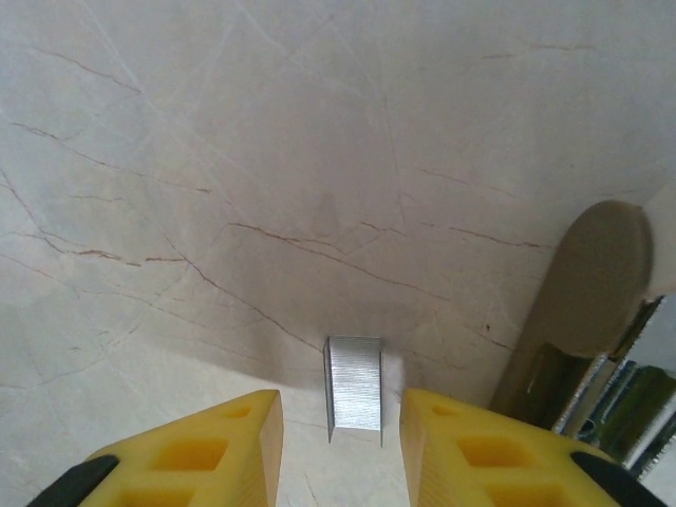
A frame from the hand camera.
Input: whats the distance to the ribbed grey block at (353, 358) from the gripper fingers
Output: 12 millimetres
